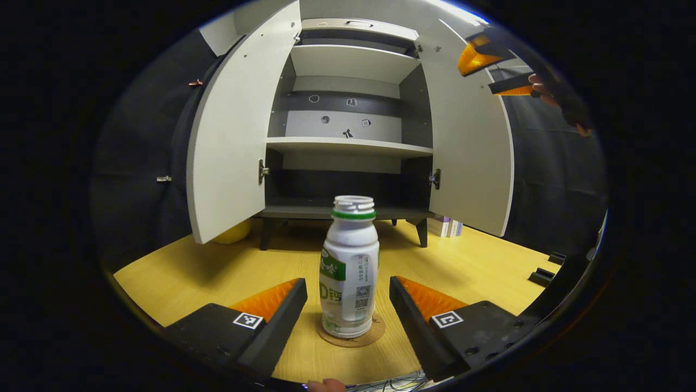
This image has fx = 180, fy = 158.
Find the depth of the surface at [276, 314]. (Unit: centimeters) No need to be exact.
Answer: 8 cm
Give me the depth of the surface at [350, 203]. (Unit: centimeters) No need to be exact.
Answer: 15 cm
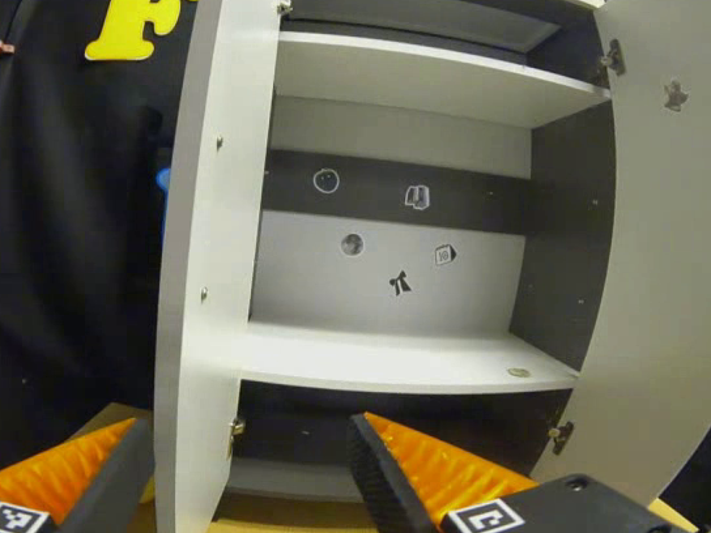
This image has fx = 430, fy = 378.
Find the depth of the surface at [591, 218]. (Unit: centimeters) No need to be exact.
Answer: 57 cm
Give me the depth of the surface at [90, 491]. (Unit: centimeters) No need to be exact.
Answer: 8 cm
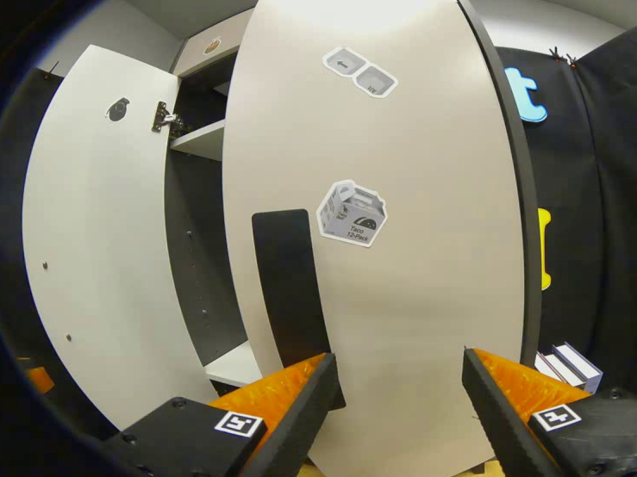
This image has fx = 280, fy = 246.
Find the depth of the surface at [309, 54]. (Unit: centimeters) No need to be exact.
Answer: 23 cm
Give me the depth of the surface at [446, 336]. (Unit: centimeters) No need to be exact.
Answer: 22 cm
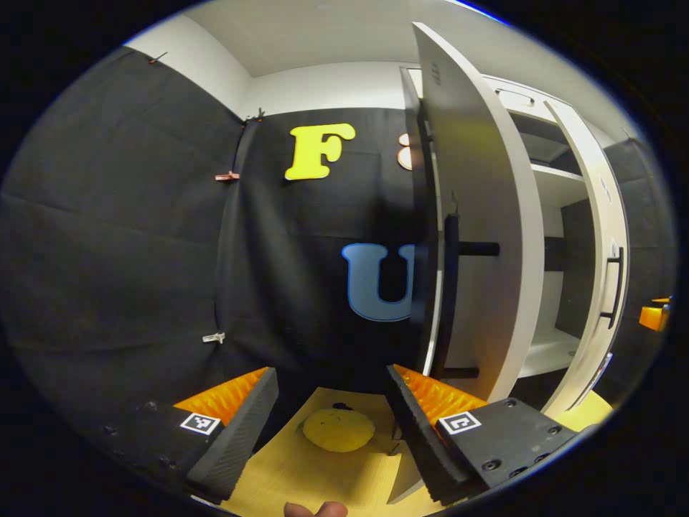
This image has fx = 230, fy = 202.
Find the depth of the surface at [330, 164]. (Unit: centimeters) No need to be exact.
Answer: 88 cm
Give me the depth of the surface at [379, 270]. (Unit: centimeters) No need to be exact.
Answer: 84 cm
